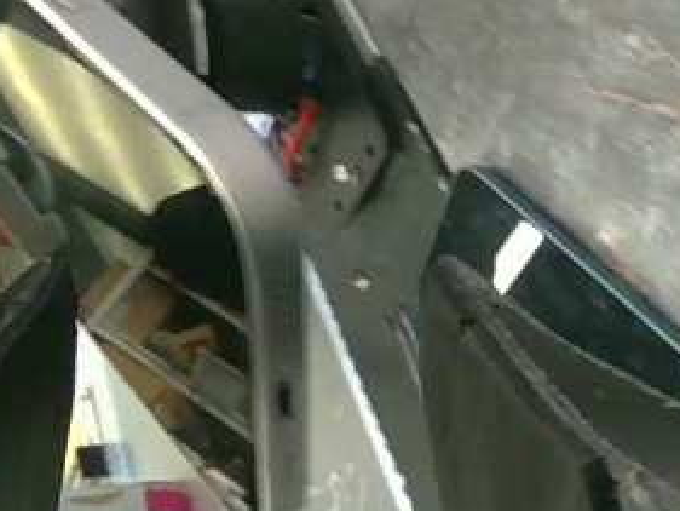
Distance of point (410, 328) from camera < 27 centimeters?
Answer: No
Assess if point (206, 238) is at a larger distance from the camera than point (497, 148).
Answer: No
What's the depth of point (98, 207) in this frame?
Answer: 15.9 centimeters
